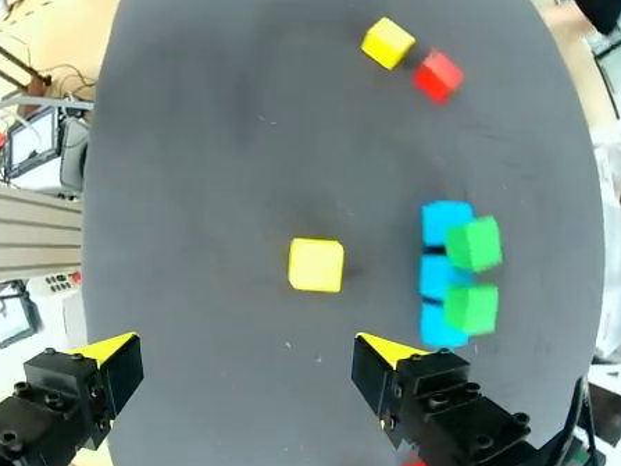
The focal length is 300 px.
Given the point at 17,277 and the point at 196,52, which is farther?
the point at 17,277

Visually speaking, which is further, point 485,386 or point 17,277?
point 17,277

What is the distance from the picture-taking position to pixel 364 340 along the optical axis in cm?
10.0

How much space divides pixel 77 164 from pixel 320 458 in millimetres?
861

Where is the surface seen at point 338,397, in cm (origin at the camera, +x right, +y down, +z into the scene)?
(2.7, 13.1, 21.0)

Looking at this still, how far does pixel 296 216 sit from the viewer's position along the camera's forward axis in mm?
213

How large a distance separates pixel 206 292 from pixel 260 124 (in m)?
0.134

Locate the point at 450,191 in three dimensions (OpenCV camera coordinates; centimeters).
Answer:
(12.2, -3.5, 23.1)

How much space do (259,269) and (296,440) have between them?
15.2 centimetres

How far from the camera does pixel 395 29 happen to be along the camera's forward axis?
0.670 ft

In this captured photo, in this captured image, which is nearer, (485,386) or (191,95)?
(191,95)

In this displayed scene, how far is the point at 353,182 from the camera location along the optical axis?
0.220m

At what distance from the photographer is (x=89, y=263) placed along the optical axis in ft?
0.622

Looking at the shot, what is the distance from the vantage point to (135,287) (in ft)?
0.638

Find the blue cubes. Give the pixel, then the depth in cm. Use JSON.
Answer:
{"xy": [442, 276], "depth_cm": 19.9}

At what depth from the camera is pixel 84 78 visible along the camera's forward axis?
0.874m

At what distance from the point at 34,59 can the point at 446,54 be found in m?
1.875

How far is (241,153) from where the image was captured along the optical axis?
21.1 cm

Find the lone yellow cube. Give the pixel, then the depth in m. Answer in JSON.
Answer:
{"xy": [317, 263], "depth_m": 0.183}
